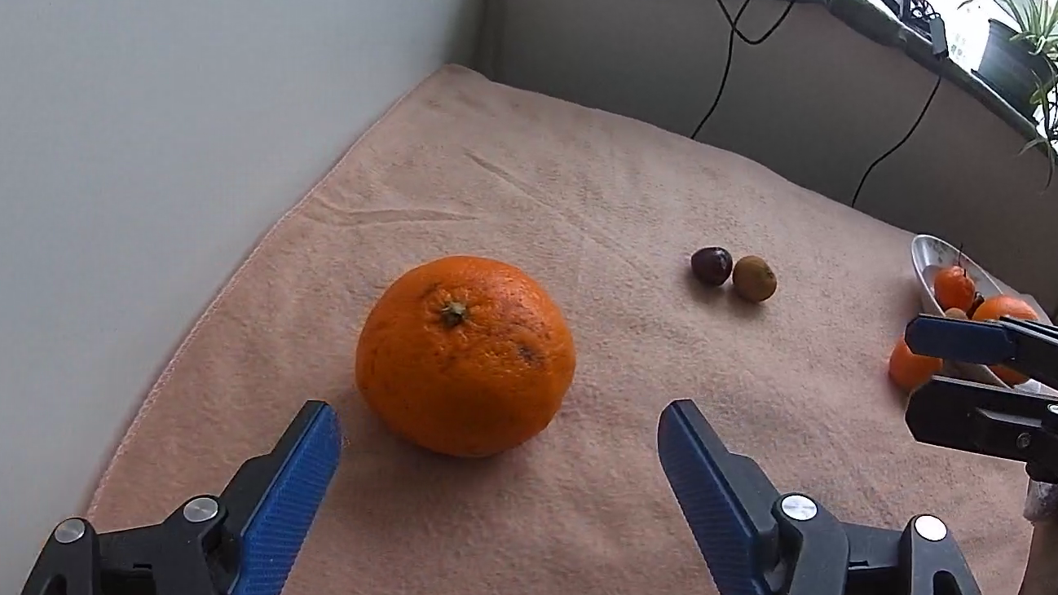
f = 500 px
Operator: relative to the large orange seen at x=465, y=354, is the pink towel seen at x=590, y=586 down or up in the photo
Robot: down
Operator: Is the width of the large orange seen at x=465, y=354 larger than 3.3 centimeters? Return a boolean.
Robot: true
